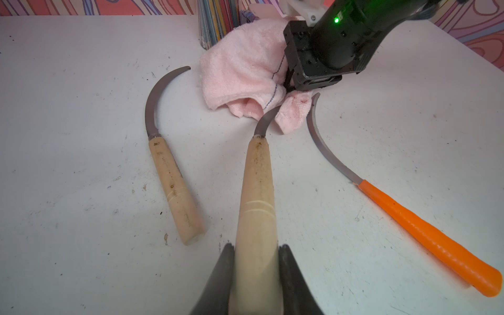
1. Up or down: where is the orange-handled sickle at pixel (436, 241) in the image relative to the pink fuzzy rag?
down
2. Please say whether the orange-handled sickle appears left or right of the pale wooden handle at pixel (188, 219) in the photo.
right
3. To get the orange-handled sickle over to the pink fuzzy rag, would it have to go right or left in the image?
left
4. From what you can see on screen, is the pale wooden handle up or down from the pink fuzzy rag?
down
